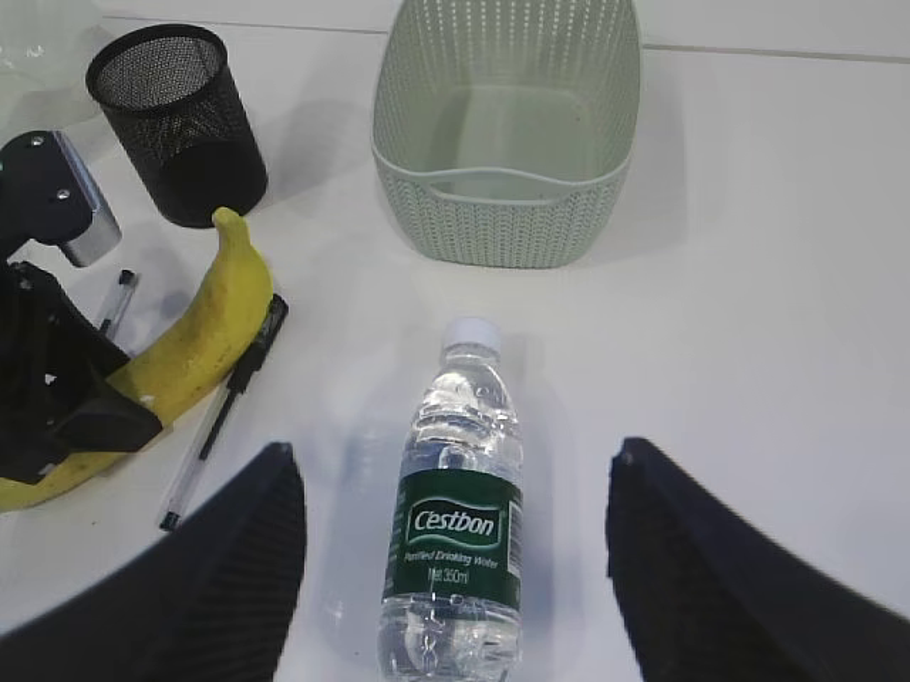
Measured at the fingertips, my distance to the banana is 0.30 m.
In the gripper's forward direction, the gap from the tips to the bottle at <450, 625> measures 0.11 m.
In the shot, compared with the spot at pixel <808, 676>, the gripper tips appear higher.
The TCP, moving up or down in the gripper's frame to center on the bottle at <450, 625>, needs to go 0.16 m down.
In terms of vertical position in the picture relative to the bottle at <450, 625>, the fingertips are further up.
